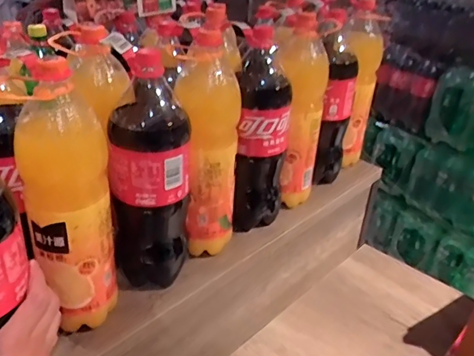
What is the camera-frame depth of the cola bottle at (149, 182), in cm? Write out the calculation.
Opposite edges: (147, 47), (147, 284)
Real size across the line of sight ≈ 31.2 cm
Size in pixels = 284 − 47 = 237 px
Focal length ≈ 480 px
Depth = focal length × real size / size in pixels = 480 × 31.2 / 237 = 63.2 cm
